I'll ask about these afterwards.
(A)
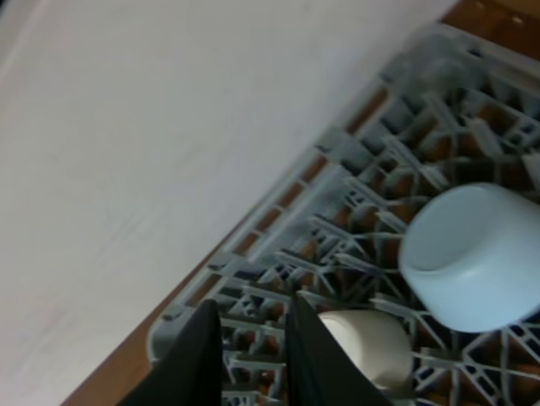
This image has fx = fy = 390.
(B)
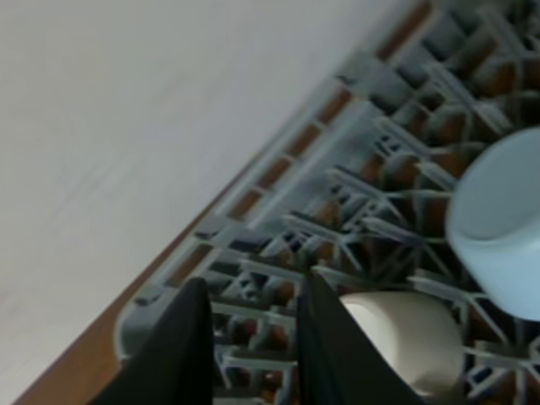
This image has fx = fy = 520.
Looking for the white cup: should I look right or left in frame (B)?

Right.

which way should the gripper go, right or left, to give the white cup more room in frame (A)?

Left.

